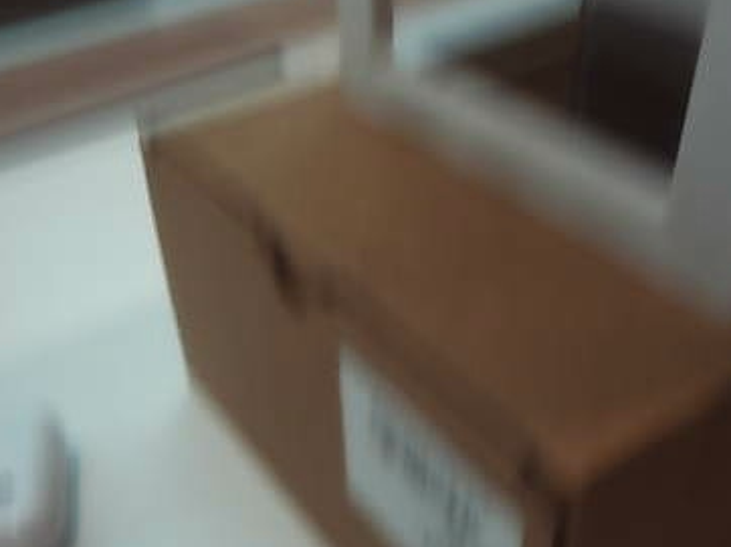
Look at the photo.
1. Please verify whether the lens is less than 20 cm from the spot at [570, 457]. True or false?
True.
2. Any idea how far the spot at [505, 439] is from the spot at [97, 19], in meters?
The vector from the spot at [505, 439] to the spot at [97, 19] has a length of 0.529 m.
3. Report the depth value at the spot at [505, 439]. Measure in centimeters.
In camera coordinates, the spot at [505, 439] has a depth of 15.6 cm.
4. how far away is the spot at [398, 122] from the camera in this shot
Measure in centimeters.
The camera is separated from the spot at [398, 122] by 24.4 cm.
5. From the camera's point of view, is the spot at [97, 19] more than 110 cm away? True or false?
False.
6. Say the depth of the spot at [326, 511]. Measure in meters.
The spot at [326, 511] appears at a camera distance of 0.235 m.
